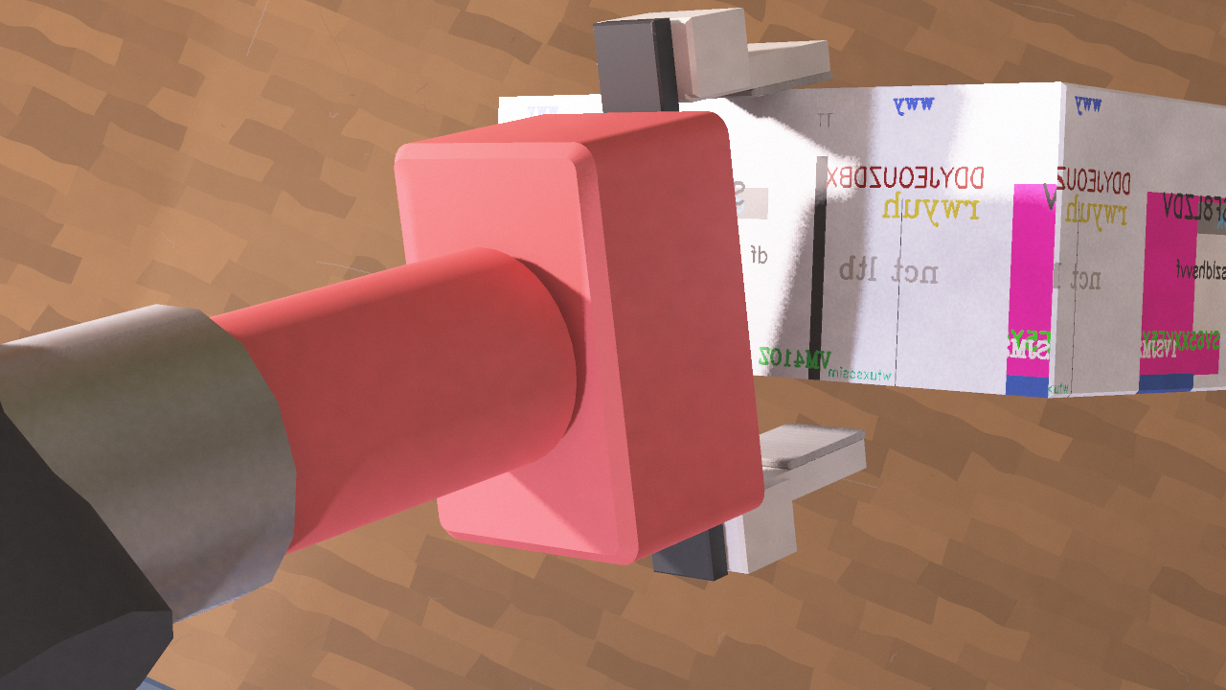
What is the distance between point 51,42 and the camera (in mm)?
1557

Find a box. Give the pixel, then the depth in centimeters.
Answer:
[977, 235], 48.7 centimeters

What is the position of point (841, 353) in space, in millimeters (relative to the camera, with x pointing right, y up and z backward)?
(50, -2, -511)

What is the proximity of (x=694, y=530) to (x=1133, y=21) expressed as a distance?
3.804 feet

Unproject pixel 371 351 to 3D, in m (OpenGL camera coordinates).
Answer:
(-0.044, -0.001, -0.421)

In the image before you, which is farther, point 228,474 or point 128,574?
point 228,474

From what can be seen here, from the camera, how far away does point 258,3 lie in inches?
61.56

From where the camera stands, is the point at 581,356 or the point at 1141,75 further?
the point at 1141,75

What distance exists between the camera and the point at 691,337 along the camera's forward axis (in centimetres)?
47.2

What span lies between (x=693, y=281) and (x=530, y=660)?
3.287 feet

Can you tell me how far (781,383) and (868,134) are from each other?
39.06 inches

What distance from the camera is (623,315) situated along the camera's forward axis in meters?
0.456

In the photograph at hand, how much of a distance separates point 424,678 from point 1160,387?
0.987 meters

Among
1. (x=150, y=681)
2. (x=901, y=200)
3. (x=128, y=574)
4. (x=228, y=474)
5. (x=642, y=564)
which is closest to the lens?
(x=128, y=574)

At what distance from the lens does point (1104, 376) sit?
491 mm

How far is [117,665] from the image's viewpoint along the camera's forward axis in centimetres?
36.7

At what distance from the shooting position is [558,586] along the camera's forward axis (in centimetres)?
146.0

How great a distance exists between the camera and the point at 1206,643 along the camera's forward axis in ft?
4.756
